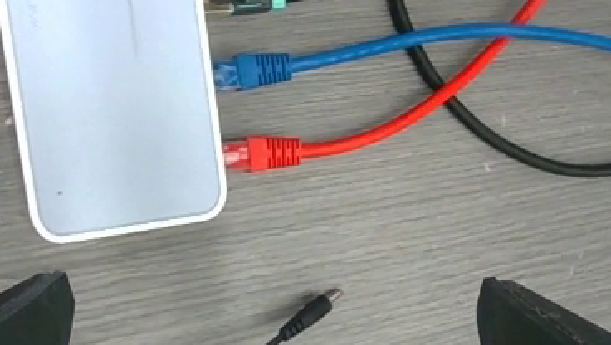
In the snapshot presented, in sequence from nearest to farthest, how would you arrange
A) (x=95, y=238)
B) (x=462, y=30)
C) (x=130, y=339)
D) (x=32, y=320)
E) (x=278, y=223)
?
(x=32, y=320)
(x=95, y=238)
(x=130, y=339)
(x=278, y=223)
(x=462, y=30)

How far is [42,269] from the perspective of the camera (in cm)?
26.3

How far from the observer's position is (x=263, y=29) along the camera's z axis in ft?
0.957

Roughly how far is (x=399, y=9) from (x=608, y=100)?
122 mm

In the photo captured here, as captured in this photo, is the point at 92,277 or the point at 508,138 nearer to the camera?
the point at 92,277

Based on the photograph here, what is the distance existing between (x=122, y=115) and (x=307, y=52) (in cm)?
8.7

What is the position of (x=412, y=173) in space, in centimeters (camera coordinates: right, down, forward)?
(4.7, 0.1, 31.7)

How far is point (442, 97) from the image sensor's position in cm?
31.2

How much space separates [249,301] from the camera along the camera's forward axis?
0.955 ft

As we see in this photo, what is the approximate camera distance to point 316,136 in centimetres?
30.0

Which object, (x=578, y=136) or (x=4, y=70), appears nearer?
(x=4, y=70)

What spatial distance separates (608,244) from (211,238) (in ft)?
0.657

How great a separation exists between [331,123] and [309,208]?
0.120ft

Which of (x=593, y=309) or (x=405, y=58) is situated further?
(x=593, y=309)

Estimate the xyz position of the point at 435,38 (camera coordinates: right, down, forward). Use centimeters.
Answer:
(5.6, -5.7, 31.3)

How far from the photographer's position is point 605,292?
356 millimetres

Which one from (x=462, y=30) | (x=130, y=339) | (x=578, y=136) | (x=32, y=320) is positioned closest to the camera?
(x=32, y=320)

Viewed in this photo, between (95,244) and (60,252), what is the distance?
0.013 m

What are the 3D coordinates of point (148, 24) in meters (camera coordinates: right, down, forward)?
(-0.055, -0.052, 0.254)

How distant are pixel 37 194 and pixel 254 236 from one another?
89 mm

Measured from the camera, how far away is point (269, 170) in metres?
0.294

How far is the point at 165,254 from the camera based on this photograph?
27.9 cm

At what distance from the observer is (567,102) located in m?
0.346
